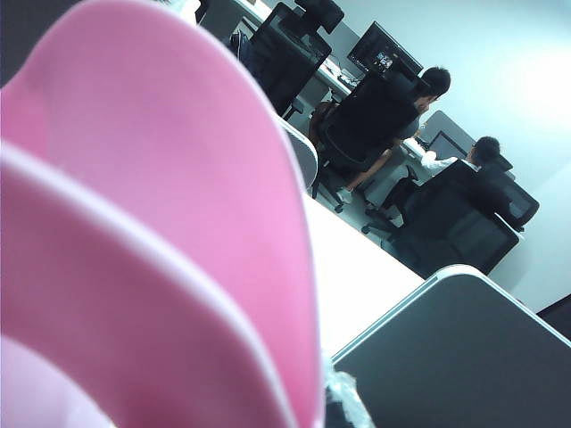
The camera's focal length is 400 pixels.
Prompt: How far is point column 530, row 135 from me, looking through this camera in mm? Just the number.
Response: 3893

Prompt: Which object, point column 302, row 54 or point column 494, row 301, has more distance to the camera?
Response: point column 302, row 54

Prompt: Tell me the distance between the camera and point column 542, row 356. Report lengths in mm. Just the number.
Response: 533

Prompt: the depth at point column 368, row 346 in mm? Just the number.
Response: 551

Prompt: For this image, determine the depth of point column 409, row 409. Report lengths in mm. Just the number.
Response: 602

